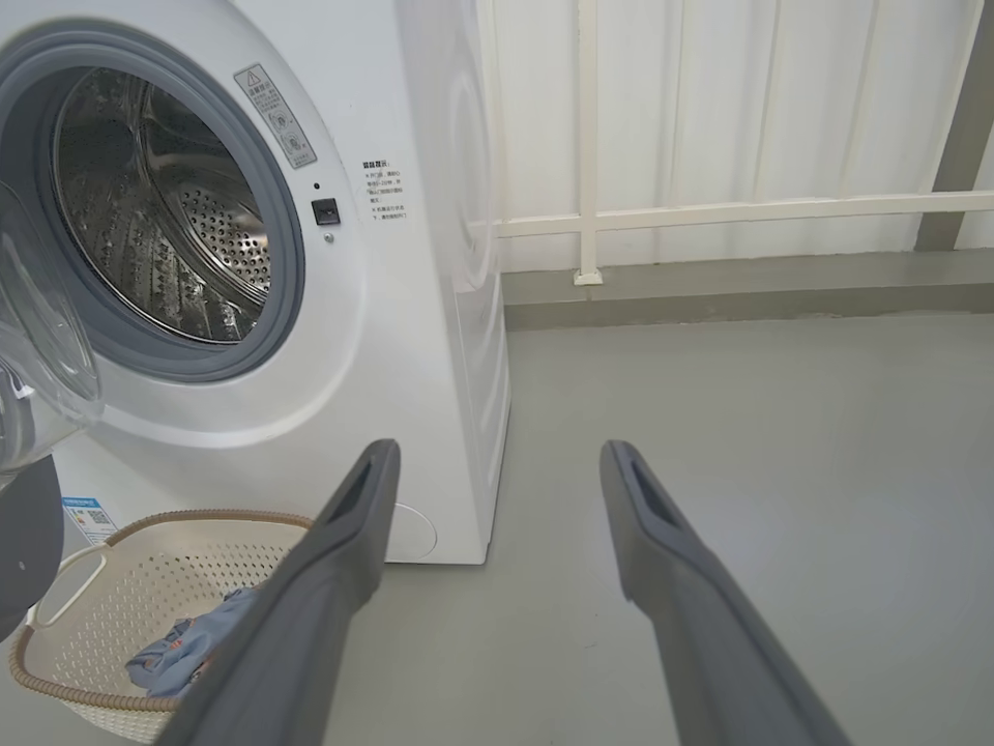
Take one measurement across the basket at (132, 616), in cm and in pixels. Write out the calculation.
True size ≈ 22.8 cm
Edges: (67, 706), (210, 510)
Apparent size = √((210 − 67)² + (706 − 510)²) = 243 px
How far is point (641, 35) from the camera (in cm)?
104.0
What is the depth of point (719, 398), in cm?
91.2
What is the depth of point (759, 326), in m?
1.133
